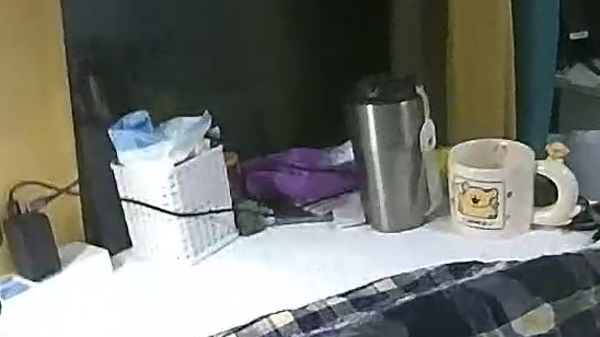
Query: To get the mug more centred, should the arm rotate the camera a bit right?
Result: yes
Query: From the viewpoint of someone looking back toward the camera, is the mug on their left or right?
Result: left
